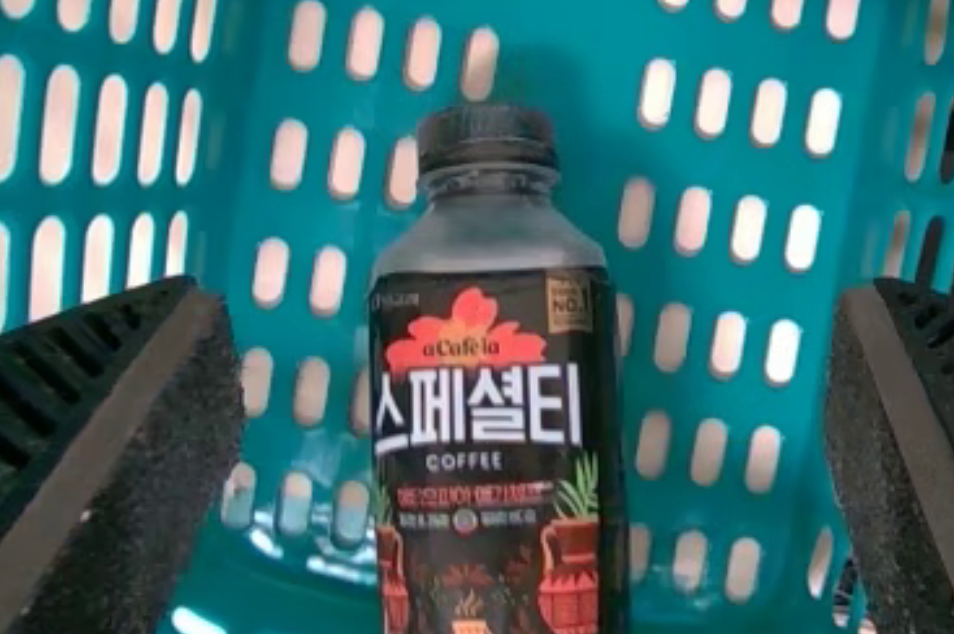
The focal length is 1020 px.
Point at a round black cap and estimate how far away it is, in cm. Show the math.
Location: (461, 133)
Edge pixels: (419, 140), (552, 135)
Span in pixels = sqrt((552 - 419)**2 + (140 - 135)**2) = 133 px
Actual span ~ 3.6 cm
Depth = focal length * actual span / span in pixels = 1020 * 3.6 / 133 = 27.6 cm
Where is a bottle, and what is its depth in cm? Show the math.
Location: (495, 362)
Edge pixels: (372, 436), (617, 428)
Span in pixels = sqrt((617 - 372)**2 + (436 - 428)**2) = 245 px
Actual span ~ 6.1 cm
Depth = focal length * actual span / span in pixels = 1020 * 6.1 / 245 = 25.4 cm
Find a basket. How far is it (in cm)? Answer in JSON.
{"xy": [97, 55], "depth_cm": 23.1}
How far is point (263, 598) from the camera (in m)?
0.310
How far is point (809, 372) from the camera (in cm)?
32.5
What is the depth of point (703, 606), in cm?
32.7
